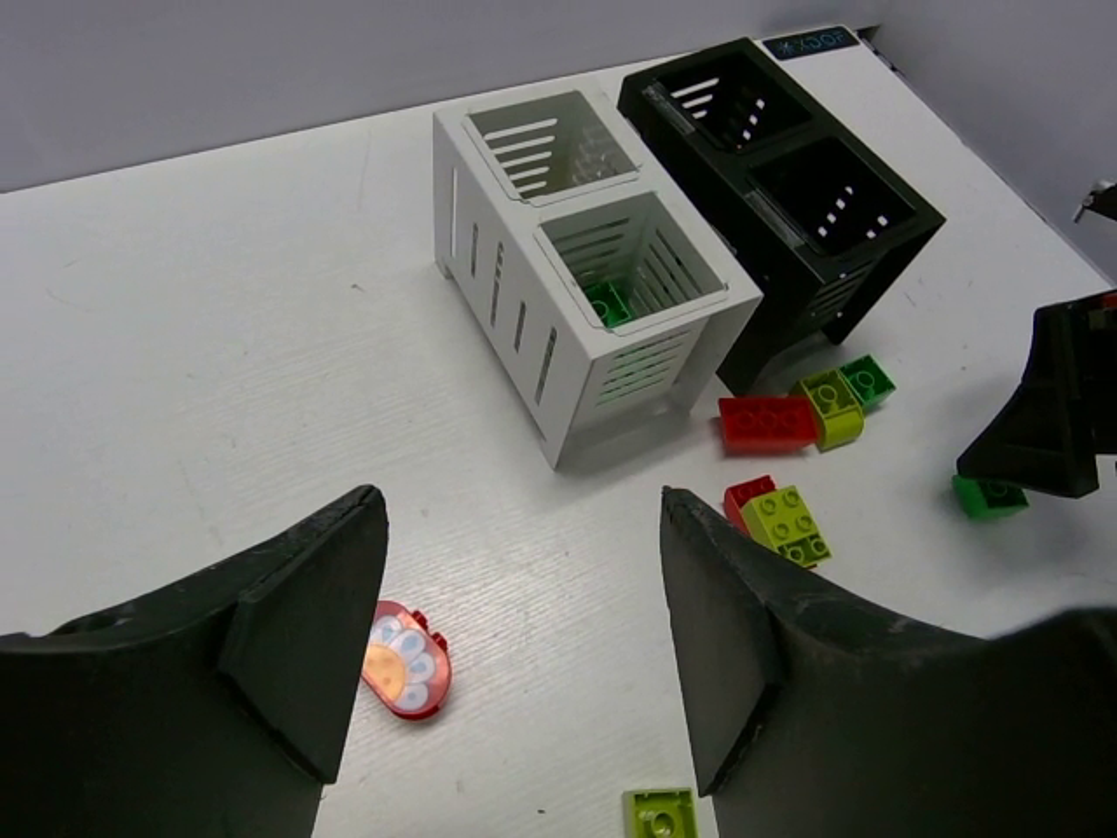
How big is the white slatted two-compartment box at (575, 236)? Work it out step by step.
Actual size ≈ 23.0 cm
Edges: (496, 94), (672, 410)
Size in pixels = √((672 − 496)² + (410 − 94)²) = 362 px
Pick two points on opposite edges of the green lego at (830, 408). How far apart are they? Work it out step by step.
Actual size ≈ 5.1 cm
Edges: (814, 375), (847, 442)
Size in pixels = √((847 − 814)² + (442 − 375)²) = 75 px
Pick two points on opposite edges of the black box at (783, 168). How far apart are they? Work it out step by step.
Actual size ≈ 21.9 cm
Edges: (736, 43), (846, 336)
Size in pixels = √((846 − 736)² + (336 − 43)²) = 313 px
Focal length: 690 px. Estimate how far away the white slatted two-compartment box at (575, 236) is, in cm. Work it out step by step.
Depth = focal length × actual size ÷ size in pixels = 690 × 23.0 ÷ 362 = 43.8 cm
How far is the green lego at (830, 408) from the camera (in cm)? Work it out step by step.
Depth = focal length × actual size ÷ size in pixels = 690 × 5.1 ÷ 75 = 46.9 cm
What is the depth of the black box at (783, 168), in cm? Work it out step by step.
Depth = focal length × actual size ÷ size in pixels = 690 × 21.9 ÷ 313 = 48.3 cm
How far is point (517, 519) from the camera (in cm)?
42.3
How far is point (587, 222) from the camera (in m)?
0.381
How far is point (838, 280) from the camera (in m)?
0.384
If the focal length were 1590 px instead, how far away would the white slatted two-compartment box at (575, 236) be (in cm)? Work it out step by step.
Depth = focal length × actual size ÷ size in pixels = 1590 × 23.0 ÷ 362 = 101.0 cm
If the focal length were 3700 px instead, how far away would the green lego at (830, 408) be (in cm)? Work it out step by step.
Depth = focal length × actual size ÷ size in pixels = 3700 × 5.1 ÷ 75 = 251.6 cm
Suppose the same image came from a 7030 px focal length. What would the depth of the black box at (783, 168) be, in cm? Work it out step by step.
Depth = focal length × actual size ÷ size in pixels = 7030 × 21.9 ÷ 313 = 491.9 cm
